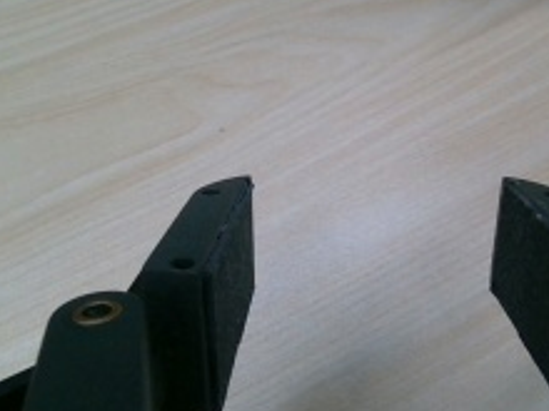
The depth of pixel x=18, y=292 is 15.6 centimetres.
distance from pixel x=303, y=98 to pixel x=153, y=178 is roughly 5.5 centimetres
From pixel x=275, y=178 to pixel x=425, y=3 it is 9.5 centimetres.
